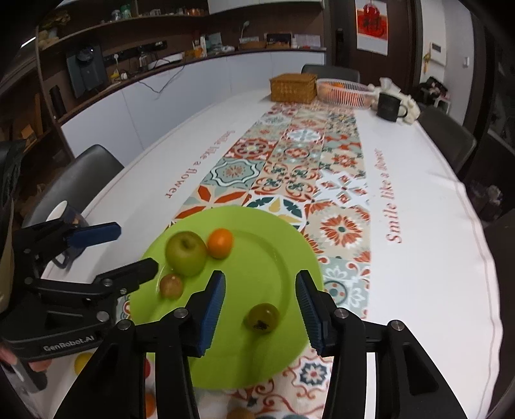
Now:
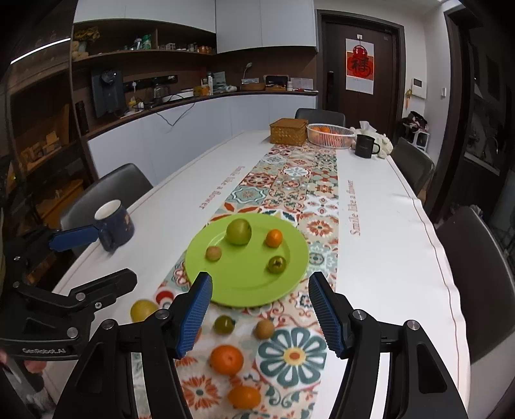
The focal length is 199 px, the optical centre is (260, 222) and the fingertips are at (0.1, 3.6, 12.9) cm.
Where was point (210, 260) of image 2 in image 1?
[163, 296]
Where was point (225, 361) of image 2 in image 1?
out of view
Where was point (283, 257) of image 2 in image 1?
[278, 294]
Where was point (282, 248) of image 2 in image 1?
[278, 275]
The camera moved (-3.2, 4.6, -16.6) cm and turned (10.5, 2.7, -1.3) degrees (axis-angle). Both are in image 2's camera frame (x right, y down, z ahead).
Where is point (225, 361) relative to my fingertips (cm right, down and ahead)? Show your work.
In image 1: out of view, so can't triangulate
Estimated depth ~ 18.6 cm
Right of the camera ~ -4.1 cm
Down from the camera ~ 16.1 cm
Offset = (right, down, depth) - fingertips = (-4.1, 16.1, 18.6) - (0.1, 3.6, 12.9) = (-4.2, 12.5, 5.7) cm
Between the fingers? no
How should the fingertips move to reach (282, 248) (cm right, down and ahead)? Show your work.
In image 1: (278, 275)
Lens distortion: small
With the camera's turn undone = (278, 275) rotated by (-10.5, -2.7, 1.3) degrees = (268, 317)
Disparity in y = 317 - 248 = 69 px
Pixels from centre = 317 - 222 = 95 px
Depth = (focal length * move down - pixels from centre * move ahead) / disparity = (199 * 4.6 - 95 * (-16.6)) / 69 = (915.4 - (-1577)) / 69 = 2492.4 / 69 = 36.1 cm
Right of the camera ~ 4.0 cm
Down from the camera ~ 4.9 cm
Offset = (right, down, depth) - fingertips = (4.0, 4.9, 36.1) - (0.1, 3.6, 12.9) = (3.9, 1.3, 23.2) cm
Between the fingers? no
